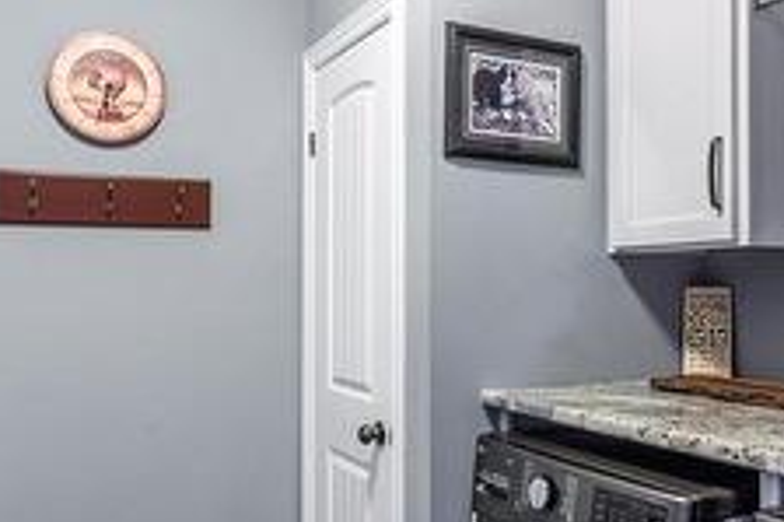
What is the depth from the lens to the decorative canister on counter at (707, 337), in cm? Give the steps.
Edges: (709, 284), (708, 377)
Real size across the line of sight ≈ 24.8 cm
Size in the image = √((709 − 708)² + (377 − 284)²) = 93 px
Focal length ≈ 770 px
Distance = focal length × real size ÷ size in the image = 770 × 24.8 ÷ 93 = 205.3 cm
